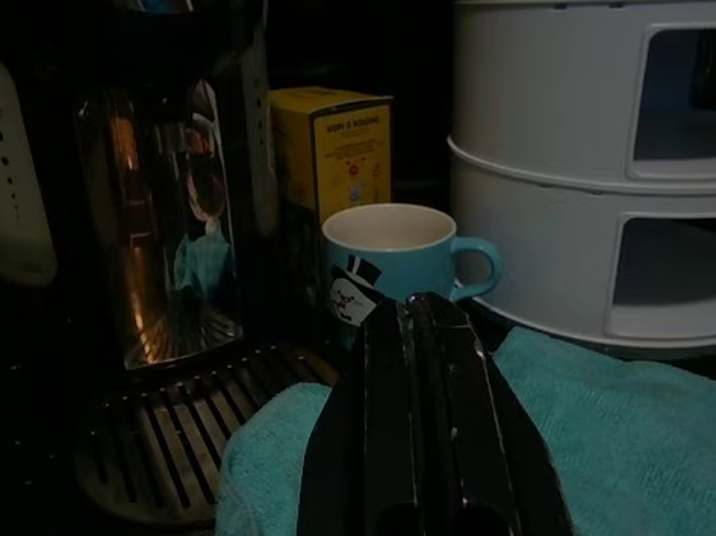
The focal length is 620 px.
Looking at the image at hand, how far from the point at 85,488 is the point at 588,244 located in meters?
0.28

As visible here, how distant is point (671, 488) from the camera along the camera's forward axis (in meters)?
0.25

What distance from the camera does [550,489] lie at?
7.0cm

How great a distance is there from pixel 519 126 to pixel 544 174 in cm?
3.2

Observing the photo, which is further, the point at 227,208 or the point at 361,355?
the point at 227,208

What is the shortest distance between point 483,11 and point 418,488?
34.2cm

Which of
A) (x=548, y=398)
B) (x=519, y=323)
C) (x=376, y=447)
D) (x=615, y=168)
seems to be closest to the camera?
(x=376, y=447)

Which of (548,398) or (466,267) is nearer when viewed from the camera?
(548,398)

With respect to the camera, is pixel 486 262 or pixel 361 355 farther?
pixel 486 262

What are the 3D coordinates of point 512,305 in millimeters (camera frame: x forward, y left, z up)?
(398, -99, -23)

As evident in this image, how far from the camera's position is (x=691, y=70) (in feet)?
1.63

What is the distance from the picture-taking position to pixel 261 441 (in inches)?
9.48

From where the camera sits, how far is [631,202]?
335 millimetres

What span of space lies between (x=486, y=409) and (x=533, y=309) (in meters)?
0.33

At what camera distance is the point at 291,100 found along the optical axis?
0.42m

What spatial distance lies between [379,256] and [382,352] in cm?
26.2

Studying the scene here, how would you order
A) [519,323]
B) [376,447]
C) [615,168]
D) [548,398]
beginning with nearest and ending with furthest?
[376,447]
[548,398]
[615,168]
[519,323]

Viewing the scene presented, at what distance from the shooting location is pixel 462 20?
0.38 meters

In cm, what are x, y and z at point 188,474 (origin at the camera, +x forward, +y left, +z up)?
(25.5, 6.9, -8.4)

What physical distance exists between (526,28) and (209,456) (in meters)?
0.27

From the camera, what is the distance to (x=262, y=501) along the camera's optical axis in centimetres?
23.0

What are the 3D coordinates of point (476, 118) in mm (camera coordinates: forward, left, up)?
(388, -75, 95)

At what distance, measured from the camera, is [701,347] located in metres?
0.36
